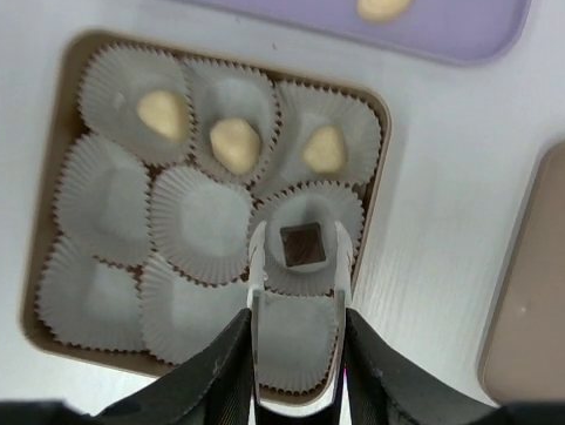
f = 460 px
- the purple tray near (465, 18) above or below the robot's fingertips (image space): Above
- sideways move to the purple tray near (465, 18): Right 10.8 centimetres
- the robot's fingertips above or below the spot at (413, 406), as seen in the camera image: Above
